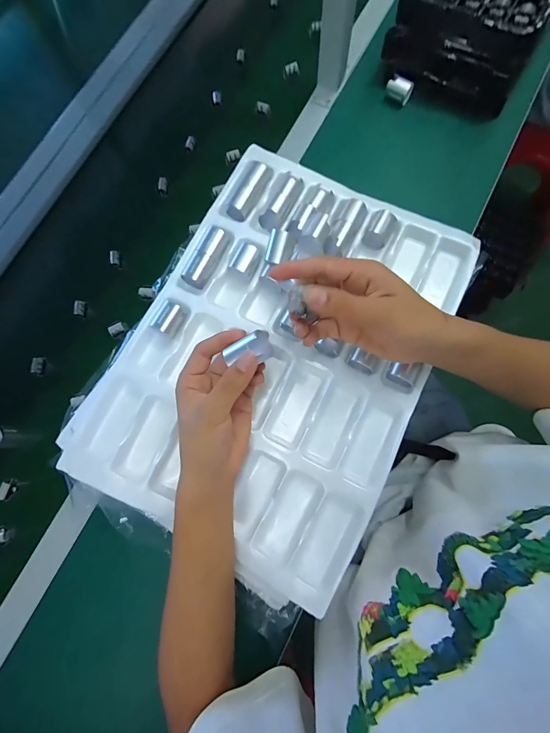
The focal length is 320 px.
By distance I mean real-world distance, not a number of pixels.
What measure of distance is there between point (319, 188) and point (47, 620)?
0.654 m

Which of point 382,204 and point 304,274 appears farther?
point 382,204

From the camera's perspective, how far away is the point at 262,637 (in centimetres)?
37.5

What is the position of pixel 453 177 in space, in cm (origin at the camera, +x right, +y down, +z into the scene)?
(31.3, -33.1, 56.2)

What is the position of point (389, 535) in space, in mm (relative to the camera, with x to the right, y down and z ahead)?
(134, 197, 373)

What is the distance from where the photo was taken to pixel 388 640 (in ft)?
0.814

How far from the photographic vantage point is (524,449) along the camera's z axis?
31.8 cm

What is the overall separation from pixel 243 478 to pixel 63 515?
0.891ft

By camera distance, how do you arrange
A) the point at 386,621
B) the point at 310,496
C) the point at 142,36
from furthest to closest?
the point at 142,36
the point at 310,496
the point at 386,621

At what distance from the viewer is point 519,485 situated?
309mm

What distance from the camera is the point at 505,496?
31.5 centimetres

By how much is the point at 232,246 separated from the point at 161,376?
0.178 m

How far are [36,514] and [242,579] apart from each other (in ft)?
1.057

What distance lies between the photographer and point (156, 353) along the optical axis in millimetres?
368

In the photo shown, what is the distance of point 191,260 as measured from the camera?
0.381 m

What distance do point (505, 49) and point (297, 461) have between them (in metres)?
0.668

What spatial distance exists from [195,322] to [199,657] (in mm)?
353

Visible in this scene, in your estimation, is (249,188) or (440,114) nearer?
(249,188)

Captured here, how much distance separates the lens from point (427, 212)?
618mm

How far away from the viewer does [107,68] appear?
552 mm

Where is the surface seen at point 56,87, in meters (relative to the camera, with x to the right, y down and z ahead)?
(-0.546, -0.700, 0.801)

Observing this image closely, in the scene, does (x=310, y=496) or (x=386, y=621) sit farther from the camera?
(x=310, y=496)

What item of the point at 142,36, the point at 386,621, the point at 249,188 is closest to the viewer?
the point at 386,621
